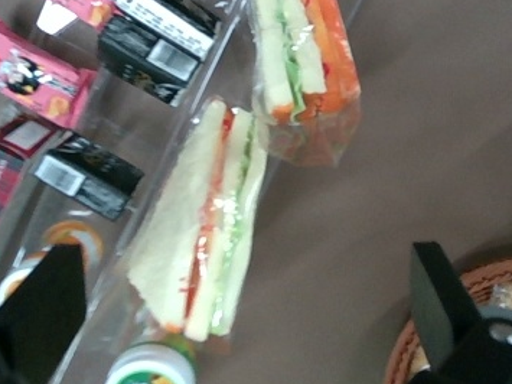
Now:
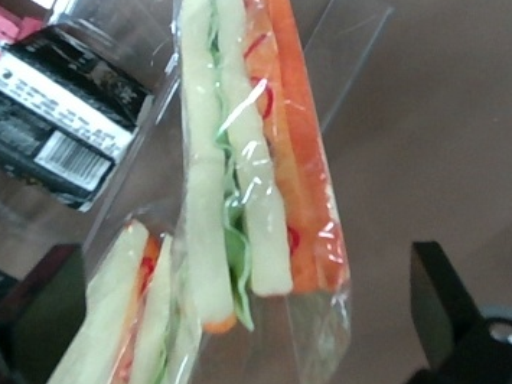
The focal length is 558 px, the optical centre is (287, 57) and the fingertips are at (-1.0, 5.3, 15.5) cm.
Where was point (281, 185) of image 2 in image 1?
[317, 40]
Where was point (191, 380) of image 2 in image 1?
[259, 193]
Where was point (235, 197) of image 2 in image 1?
[289, 45]
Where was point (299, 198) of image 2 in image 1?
[328, 47]
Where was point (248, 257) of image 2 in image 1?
[300, 75]
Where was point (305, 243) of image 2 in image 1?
[332, 71]
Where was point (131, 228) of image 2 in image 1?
[214, 102]
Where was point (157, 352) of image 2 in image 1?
[237, 176]
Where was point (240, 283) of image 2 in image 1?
[295, 87]
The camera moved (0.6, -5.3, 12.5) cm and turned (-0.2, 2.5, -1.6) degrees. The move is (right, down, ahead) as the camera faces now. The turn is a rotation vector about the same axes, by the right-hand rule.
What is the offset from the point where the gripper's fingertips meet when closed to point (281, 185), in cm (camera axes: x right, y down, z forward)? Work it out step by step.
Match in image 1: (317, 40)
Lens distortion: small
Corrected for the turn = (317, 40) rotated by (0.2, -2.5, 1.6) degrees = (293, 39)
Parallax in y = 39 - 185 = -146 px
Pixels from centre = 39 - 57 = -18 px
Depth = (focal length · move down - pixels from centre · move ahead) / parallax = (558 · (-5.3) - (-18) · 12.5) / (-146) = (-2957.4 - (-225)) / (-146) = -2732.4 / (-146) = 18.7 cm
Right of the camera = (x - centre x) · depth / focal length = (281 - 287) · 18.7 / 558 = -0.2 cm
Down from the camera = (y - centre y) · depth / focal length = (185 - 57) · 18.7 / 558 = 4.3 cm
Offset = (right, down, depth) - fingertips = (-0.2, 4.3, 18.7) - (-1.0, 5.3, 15.5) = (0.8, -1.0, 3.2) cm
Between the fingers? no
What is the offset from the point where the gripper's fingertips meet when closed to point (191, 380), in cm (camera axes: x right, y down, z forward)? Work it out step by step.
Match in image 1: (259, 193)
Lens distortion: small
Corrected for the turn = (259, 193) rotated by (0.2, -2.5, 1.6) degrees = (231, 190)
Parallax in y = 190 - 380 = -190 px
Pixels from centre = 190 - 57 = 133 px
Depth = (focal length · move down - pixels from centre · move ahead) / parallax = (558 · (-5.3) - 133 · 12.5) / (-190) = (-2957.4 - 1662.5) / (-190) = -4619.9 / (-190) = 24.3 cm
Right of the camera ≈ -4.3 cm
Down from the camera ≈ 14.3 cm
Offset = (right, down, depth) - fingertips = (-4.3, 14.3, 24.3) - (-1.0, 5.3, 15.5) = (-3.3, 9.0, 8.8) cm
Between the fingers? no
